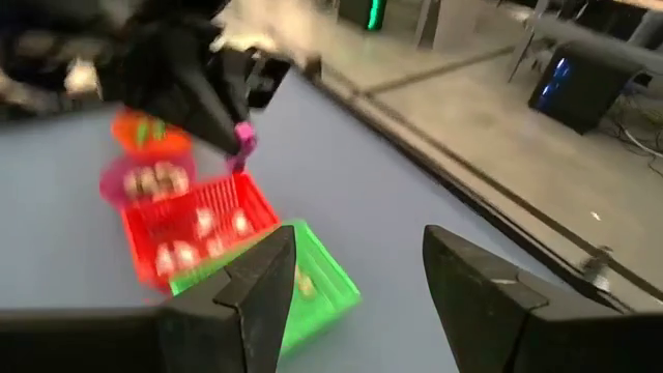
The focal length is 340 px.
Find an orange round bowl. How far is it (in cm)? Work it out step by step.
Pixel: (173, 144)
Edge pixels: (113, 123), (180, 153)
Span in the image = √((180 - 113)² + (153 - 123)²) = 73 px
Actual span ≈ 11.8 cm
Distance from the camera = focal length · actual span / span in the image = 340 · 11.8 / 73 = 55.0 cm
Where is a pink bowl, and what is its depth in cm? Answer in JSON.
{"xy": [111, 182], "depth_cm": 44.0}
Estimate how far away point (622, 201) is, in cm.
182.0
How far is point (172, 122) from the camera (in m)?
0.211
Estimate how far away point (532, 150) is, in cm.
210.2
